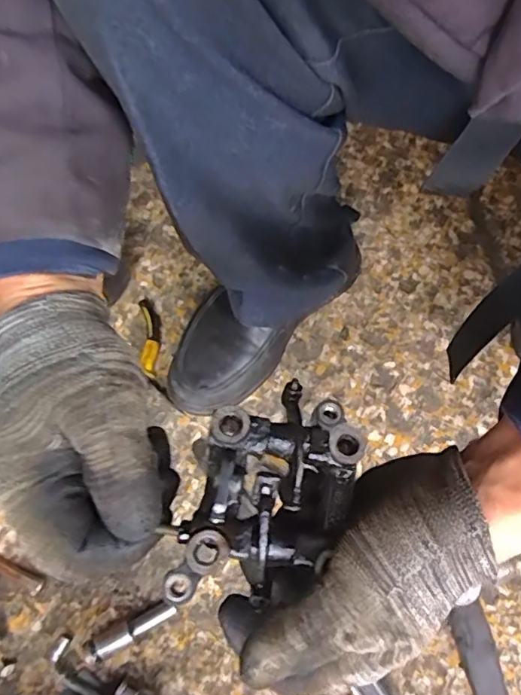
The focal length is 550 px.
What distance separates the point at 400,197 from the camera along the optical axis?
2.255ft

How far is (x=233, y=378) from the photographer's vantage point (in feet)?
1.807

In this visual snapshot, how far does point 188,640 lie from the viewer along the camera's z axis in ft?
1.593

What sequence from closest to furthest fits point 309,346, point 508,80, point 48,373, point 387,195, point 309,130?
point 508,80, point 48,373, point 309,130, point 309,346, point 387,195

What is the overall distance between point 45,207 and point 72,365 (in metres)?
0.076

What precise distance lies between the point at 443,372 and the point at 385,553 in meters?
0.403

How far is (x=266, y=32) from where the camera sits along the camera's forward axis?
23.5cm

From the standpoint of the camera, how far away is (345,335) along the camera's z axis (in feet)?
1.987

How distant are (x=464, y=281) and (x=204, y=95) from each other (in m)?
0.441

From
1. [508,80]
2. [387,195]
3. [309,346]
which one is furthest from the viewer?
[387,195]

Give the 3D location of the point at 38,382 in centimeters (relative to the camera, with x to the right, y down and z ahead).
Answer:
(-8.6, 1.4, 22.9)

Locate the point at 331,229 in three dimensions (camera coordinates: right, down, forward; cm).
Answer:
(7.0, -11.0, 51.1)

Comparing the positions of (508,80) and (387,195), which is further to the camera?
(387,195)

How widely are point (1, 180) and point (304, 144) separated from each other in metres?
0.155

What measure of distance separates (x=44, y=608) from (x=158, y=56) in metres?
0.464

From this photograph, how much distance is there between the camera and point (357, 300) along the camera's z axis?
62.4 centimetres

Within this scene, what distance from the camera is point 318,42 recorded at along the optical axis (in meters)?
0.246

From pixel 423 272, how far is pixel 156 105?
430 mm

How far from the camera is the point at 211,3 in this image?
225 mm

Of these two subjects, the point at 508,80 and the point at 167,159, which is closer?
the point at 508,80

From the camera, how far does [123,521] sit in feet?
0.740

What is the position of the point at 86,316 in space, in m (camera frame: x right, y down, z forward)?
(-0.075, -0.014, 0.256)

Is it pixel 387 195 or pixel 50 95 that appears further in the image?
pixel 387 195
